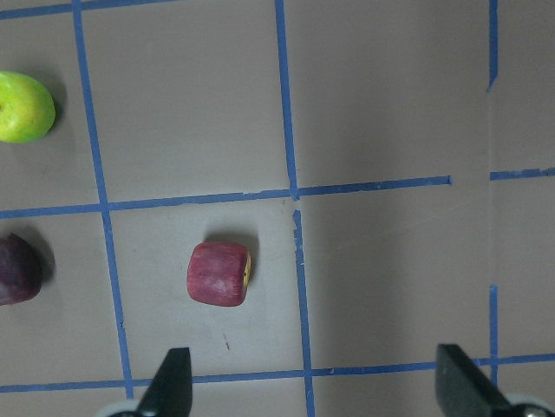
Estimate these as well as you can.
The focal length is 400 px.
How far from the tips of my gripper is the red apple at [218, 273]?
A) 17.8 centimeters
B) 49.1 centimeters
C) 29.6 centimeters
C
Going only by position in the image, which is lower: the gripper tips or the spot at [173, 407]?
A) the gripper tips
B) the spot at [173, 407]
B
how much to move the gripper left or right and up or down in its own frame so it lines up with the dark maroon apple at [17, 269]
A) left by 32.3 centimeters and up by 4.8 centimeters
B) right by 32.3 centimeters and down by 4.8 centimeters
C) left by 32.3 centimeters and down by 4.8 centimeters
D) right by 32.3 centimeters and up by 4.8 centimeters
C
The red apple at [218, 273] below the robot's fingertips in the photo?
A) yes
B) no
B
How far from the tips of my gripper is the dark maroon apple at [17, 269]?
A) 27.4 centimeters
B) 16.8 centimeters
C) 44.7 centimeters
C
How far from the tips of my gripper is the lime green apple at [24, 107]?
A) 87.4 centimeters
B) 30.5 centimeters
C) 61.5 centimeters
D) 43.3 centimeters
D
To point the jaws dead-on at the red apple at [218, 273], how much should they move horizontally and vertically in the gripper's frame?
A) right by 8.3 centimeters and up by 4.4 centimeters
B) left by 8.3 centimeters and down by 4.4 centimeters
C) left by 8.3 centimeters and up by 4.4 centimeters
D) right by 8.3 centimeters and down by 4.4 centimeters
B
